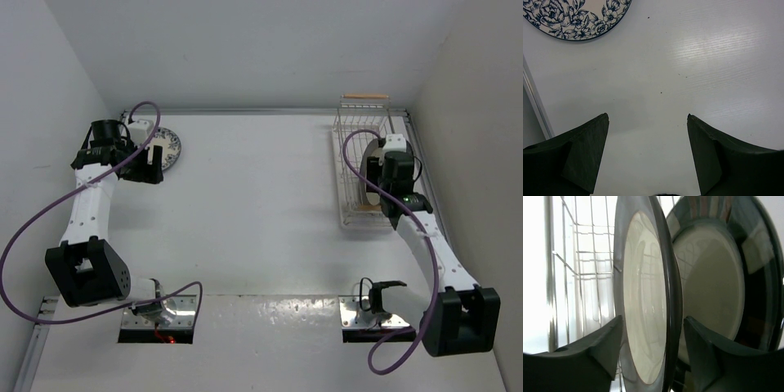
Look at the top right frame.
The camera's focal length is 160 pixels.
Measured from the fingertips, the floral plate at (x=576, y=18) is 25 centimeters away.
